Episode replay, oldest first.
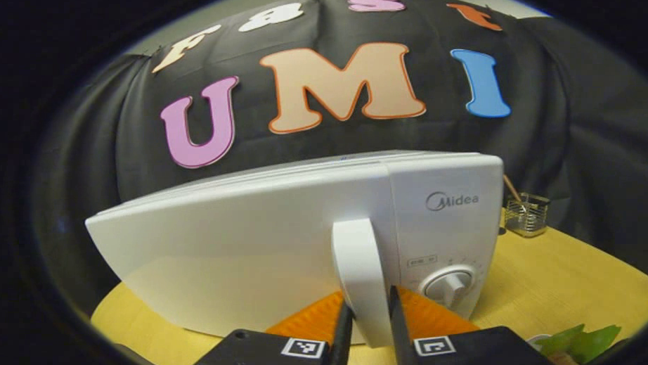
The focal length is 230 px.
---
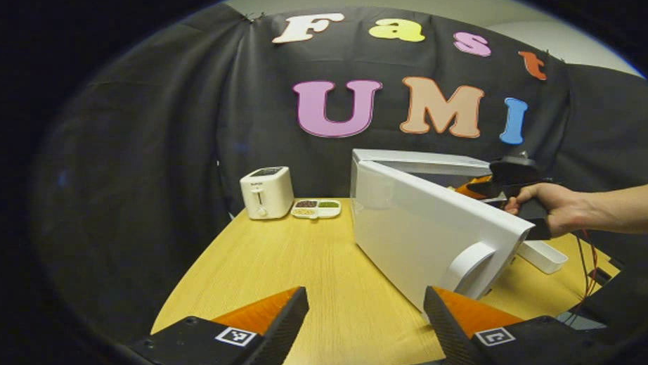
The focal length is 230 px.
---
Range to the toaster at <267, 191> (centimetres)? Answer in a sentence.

It's about 64.1 centimeters away.

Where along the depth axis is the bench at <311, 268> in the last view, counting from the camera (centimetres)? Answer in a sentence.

That's 43.0 centimeters.

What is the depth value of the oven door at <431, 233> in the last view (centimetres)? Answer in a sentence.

I'd say 24.3 centimeters.

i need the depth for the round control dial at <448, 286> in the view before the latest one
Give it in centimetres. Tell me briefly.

About 10.8 centimeters from the camera.

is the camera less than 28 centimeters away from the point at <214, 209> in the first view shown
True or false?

True

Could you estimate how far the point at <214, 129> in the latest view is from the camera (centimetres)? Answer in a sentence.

The camera is 78.4 centimeters from the point at <214, 129> in the latest view.

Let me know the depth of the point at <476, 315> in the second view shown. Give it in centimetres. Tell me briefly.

Looks like 7.6 centimeters.

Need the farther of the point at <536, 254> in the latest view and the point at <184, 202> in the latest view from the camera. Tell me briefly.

Farther: the point at <184, 202> in the latest view

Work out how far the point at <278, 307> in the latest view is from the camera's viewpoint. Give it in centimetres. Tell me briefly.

10.9 centimeters or so.

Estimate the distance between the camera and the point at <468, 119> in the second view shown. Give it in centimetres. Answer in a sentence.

It's 72.1 centimeters away.

